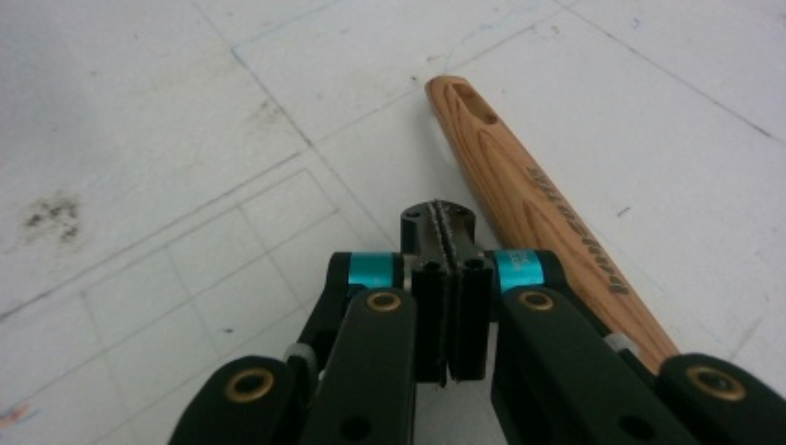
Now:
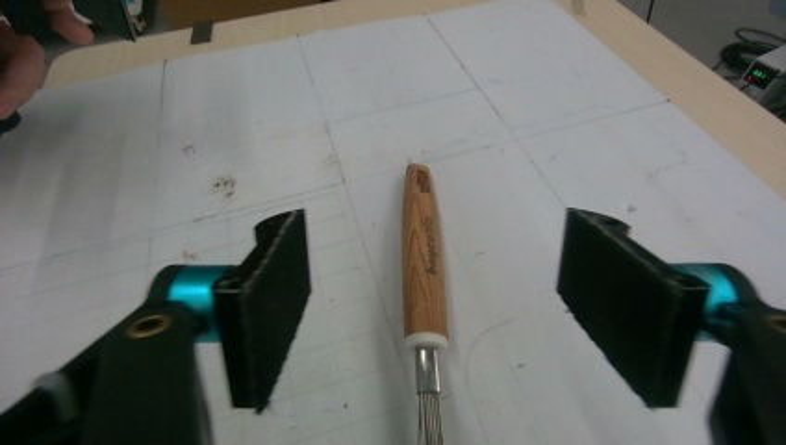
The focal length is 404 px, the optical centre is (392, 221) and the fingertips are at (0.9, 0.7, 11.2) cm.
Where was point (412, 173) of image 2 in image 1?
[447, 93]
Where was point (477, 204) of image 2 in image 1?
[569, 125]
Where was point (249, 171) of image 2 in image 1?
[102, 173]
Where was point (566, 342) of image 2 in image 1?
out of view
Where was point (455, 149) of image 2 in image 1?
[481, 42]
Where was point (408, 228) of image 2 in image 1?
[511, 203]
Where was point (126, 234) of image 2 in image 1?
out of view
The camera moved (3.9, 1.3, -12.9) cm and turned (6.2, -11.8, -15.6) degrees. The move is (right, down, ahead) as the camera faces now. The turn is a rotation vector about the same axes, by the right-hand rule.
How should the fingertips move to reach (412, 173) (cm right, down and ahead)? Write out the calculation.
Same point in image 1: (447, 93)
Lens distortion: small
Without the rotation = (447, 93) rotated by (-6.2, 11.8, 15.6) degrees = (560, 165)
Disparity in x = 560 - 412 = 148 px
Pixels from centre = 560 - 392 = 168 px
Depth = (focal length · move right - pixels from centre · move ahead) / disparity = (404 · 3.9 - 168 · (-12.9)) / 148 = (1575.6 - (-2167.2)) / 148 = 3742.8 / 148 = 25.3 cm
Right of the camera = (x - centre x) · depth / focal length = (412 - 392) · 25.3 / 404 = 1.3 cm
Down from the camera = (y - centre y) · depth / focal length = (173 - 221) · 25.3 / 404 = -3.0 cm
From the fingertips = (right, down, depth) - fingertips = (1.3, -3.0, 25.3) - (0.9, 0.7, 11.2) = (0.4, -3.7, 14.1) cm
Is that point where the fingertips would close? no
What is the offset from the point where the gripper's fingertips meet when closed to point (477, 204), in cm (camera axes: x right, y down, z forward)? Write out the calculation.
Same point in image 1: (569, 125)
Lens distortion: small
Without the rotation = (569, 125) rotated by (-6.2, 11.8, 15.6) degrees = (692, 229)
Disparity in x = 692 - 477 = 215 px
Pixels from centre = 692 - 392 = 300 px
Depth = (focal length · move right - pixels from centre · move ahead) / disparity = (404 · 3.9 - 300 · (-12.9)) / 215 = (1575.6 - (-3870)) / 215 = 5445.6 / 215 = 25.3 cm
Right of the camera = (x - centre x) · depth / focal length = (477 - 392) · 25.3 / 404 = 5.3 cm
Down from the camera = (y - centre y) · depth / focal length = (204 - 221) · 25.3 / 404 = -1.1 cm
From the fingertips = (right, down, depth) - fingertips = (5.3, -1.1, 25.3) - (0.9, 0.7, 11.2) = (4.4, -1.8, 14.1) cm
Is that point where the fingertips would close? no
